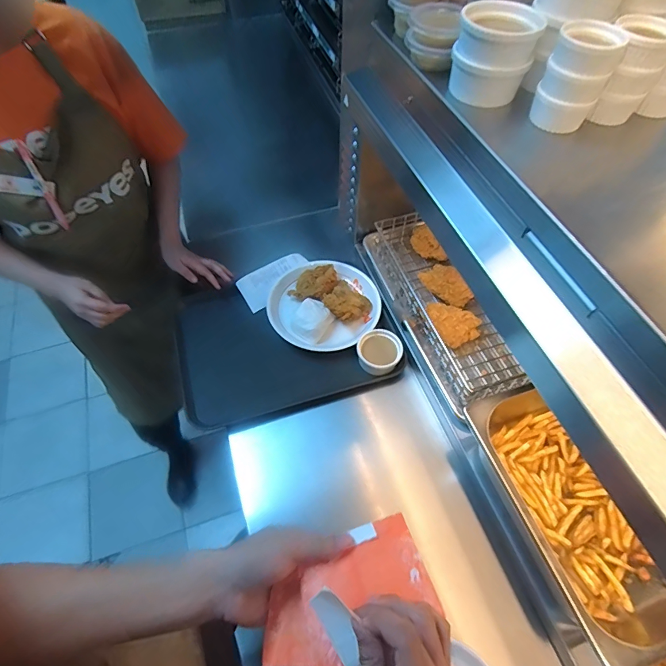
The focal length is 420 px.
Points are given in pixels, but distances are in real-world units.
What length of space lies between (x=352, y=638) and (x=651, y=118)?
0.578 m

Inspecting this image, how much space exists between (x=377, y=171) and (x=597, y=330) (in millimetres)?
562

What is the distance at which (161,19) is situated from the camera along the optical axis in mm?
1488

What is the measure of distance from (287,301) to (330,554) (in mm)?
538

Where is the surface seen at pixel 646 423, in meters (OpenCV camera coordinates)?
(0.236, 0.068, 0.315)

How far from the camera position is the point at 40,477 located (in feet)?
4.766

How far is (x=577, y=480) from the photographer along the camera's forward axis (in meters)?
0.624

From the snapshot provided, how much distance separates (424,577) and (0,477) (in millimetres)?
1640

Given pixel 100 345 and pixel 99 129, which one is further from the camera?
pixel 100 345

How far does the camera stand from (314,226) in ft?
3.344

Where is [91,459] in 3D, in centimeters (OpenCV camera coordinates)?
(-84.7, 44.5, 146.7)

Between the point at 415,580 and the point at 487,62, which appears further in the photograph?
the point at 487,62

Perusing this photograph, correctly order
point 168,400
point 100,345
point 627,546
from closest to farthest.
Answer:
point 627,546
point 100,345
point 168,400

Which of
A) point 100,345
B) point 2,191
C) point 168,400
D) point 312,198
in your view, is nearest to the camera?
point 2,191

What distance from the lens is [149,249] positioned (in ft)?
2.956

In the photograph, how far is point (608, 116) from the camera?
428 millimetres

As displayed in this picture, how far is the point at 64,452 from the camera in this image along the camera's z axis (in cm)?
150.4

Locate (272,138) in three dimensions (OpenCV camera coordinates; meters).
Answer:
(-0.234, -0.748, 1.611)

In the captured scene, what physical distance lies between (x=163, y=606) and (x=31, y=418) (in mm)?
1536

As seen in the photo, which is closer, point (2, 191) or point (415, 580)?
point (415, 580)

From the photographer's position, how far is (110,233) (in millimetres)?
806

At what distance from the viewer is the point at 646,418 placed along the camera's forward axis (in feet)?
1.040

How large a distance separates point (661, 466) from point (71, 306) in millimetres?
802
